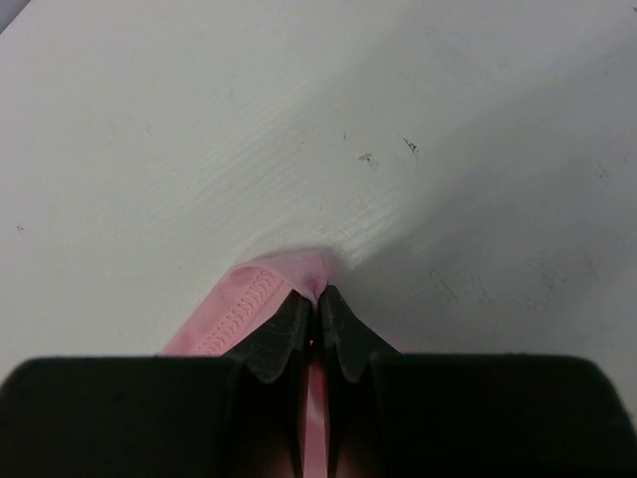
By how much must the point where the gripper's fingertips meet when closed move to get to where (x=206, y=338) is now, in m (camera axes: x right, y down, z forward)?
(-0.043, 0.023, 0.015)

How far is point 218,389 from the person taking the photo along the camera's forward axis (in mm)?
36

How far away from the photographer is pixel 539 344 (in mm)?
129

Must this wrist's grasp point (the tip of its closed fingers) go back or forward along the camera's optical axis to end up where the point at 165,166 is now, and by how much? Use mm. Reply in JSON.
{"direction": "forward", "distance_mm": 21}

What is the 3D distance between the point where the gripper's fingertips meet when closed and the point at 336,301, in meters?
0.03

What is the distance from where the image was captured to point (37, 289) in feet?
0.63

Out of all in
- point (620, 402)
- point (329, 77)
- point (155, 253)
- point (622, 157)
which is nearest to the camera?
point (620, 402)

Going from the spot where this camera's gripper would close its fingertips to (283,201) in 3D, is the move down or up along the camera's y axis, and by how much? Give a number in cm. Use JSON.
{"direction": "up", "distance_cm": 3.3}

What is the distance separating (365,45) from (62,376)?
0.14 m

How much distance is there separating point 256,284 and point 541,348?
4.11 inches

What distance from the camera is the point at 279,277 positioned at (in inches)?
6.04

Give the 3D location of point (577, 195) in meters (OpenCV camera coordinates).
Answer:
(0.084, -0.014, 0.125)

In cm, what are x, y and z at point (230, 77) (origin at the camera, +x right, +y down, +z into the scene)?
(-3.5, -6.6, 16.1)

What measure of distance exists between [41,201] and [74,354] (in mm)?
76

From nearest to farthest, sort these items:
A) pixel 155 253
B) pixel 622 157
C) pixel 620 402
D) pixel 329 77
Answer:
pixel 620 402 < pixel 622 157 < pixel 329 77 < pixel 155 253

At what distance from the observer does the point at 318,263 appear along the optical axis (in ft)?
0.49

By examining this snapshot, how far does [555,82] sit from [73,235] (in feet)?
0.69

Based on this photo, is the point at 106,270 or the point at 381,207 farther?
the point at 106,270

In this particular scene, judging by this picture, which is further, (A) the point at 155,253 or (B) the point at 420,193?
(A) the point at 155,253

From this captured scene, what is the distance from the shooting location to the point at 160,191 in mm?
171

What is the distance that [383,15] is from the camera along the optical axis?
14.3cm

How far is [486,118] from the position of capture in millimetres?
133

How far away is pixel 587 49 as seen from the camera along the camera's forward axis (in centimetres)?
12.4

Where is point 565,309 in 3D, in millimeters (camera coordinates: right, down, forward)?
(81, 23, 126)

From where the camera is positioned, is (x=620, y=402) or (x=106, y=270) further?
(x=106, y=270)

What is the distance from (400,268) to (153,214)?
0.356 feet

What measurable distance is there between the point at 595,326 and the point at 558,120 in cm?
6.7
